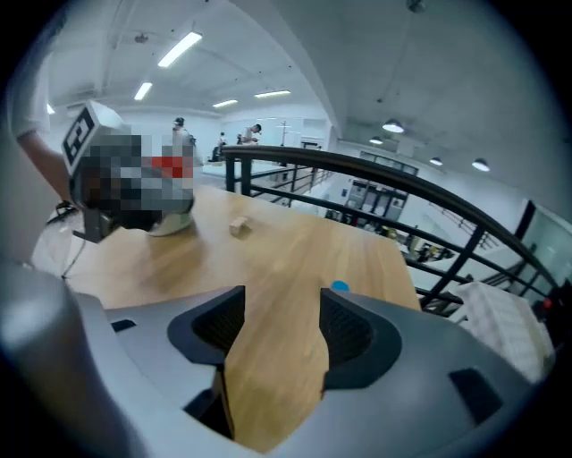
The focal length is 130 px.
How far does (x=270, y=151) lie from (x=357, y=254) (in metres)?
0.616

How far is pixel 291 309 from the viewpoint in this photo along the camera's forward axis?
0.213 m

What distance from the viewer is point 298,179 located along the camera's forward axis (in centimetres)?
211.6

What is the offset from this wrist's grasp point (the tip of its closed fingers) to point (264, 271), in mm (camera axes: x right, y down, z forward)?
(-31, 47, 177)

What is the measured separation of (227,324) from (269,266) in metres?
0.233

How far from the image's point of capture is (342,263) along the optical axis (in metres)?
0.326

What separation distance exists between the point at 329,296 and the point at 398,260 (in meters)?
0.436

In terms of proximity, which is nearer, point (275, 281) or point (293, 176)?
point (275, 281)

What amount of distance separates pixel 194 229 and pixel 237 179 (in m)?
0.635

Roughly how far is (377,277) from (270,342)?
0.939 feet

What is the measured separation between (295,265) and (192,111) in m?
6.742

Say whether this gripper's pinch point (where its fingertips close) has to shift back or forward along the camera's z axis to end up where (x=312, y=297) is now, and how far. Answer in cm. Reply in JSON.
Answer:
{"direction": "forward", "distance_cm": 13.1}

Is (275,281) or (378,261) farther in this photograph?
(378,261)

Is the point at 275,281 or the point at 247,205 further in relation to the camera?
the point at 247,205

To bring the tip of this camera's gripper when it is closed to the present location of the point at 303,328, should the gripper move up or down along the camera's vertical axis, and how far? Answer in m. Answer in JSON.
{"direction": "down", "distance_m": 0.112}

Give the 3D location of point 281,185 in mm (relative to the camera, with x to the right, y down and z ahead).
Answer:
(-8, -497, 1656)

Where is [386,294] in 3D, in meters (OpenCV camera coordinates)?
(0.234, 0.157, 0.241)

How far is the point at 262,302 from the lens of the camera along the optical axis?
219 millimetres

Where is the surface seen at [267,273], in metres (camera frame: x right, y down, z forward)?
(-0.032, 0.103, 0.281)

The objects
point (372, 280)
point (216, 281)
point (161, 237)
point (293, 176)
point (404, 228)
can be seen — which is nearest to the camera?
point (216, 281)

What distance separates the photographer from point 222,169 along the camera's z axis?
1.483m

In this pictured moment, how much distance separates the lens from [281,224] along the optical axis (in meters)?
0.476

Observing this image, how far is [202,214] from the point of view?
0.479 meters

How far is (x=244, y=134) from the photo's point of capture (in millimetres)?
2722

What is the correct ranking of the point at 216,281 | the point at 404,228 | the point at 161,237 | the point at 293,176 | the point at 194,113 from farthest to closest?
the point at 194,113
the point at 293,176
the point at 404,228
the point at 161,237
the point at 216,281

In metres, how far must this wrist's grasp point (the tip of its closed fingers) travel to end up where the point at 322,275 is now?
0.215

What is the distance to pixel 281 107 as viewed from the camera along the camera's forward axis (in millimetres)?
3977
